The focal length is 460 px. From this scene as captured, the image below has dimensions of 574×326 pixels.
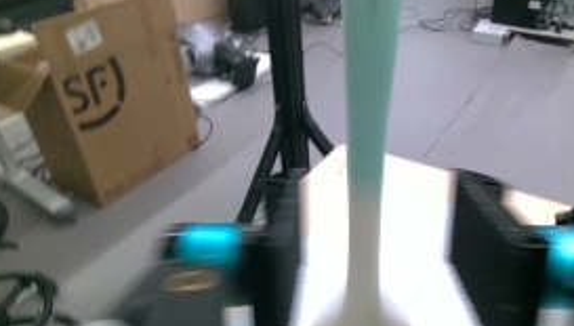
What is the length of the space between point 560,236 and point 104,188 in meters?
1.778

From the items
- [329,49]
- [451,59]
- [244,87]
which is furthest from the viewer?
[329,49]

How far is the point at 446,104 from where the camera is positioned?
2.216 metres

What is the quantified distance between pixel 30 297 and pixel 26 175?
0.617 meters

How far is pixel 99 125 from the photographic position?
5.322 feet

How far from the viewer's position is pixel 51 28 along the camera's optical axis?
1.403m

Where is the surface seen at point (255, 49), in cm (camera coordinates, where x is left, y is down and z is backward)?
(18.3, -69.1, -286.1)

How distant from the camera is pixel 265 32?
10.641ft

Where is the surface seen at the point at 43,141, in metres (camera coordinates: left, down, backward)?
(0.851, -0.071, -1.703)

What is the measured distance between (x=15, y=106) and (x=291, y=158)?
33.29 inches

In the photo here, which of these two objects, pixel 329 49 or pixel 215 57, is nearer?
pixel 215 57

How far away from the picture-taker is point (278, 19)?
1351mm

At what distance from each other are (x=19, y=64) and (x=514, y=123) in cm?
194.3

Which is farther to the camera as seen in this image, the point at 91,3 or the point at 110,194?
the point at 91,3

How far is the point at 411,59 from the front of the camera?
8.909ft

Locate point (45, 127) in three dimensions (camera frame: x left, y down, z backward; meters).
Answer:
(0.810, -0.118, -1.637)

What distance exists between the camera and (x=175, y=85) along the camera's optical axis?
1855 millimetres

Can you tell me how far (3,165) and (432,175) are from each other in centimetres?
167.1

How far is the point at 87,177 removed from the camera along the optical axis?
167.0 cm

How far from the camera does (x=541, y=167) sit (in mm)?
1732

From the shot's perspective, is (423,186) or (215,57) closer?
(423,186)

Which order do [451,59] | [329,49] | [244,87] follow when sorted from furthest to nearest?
[329,49]
[451,59]
[244,87]

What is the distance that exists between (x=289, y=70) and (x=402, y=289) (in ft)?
3.303
